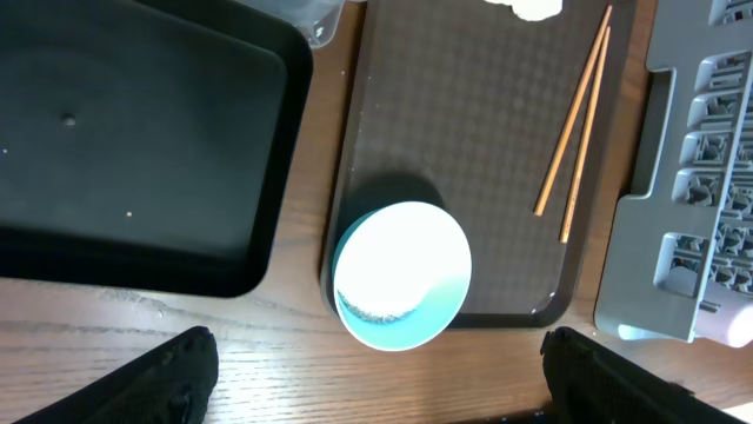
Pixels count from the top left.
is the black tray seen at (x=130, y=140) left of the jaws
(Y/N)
Y
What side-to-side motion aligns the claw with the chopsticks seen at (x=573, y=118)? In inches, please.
Right by 8.2 in
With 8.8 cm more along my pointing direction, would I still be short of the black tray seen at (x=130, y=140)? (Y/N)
Y
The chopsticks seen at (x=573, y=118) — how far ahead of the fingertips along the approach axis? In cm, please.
33.9 cm
